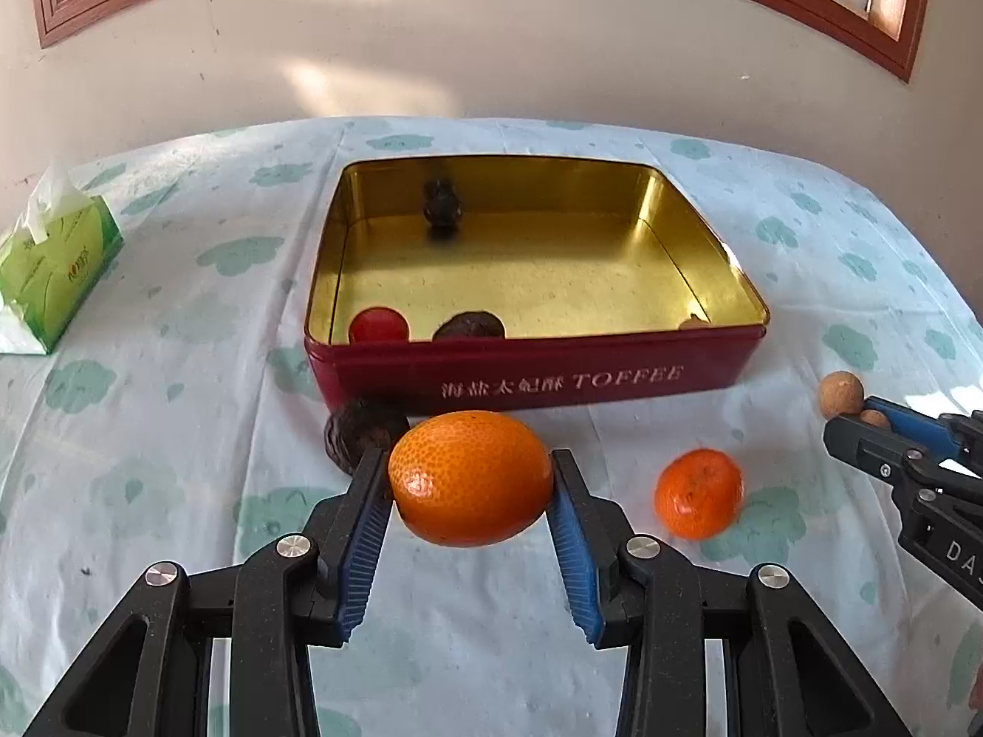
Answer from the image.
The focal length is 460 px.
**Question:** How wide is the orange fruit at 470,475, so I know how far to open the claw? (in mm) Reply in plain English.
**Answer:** Roughly 38 millimetres.

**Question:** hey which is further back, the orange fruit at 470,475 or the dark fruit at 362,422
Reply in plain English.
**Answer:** I'd go with the dark fruit.

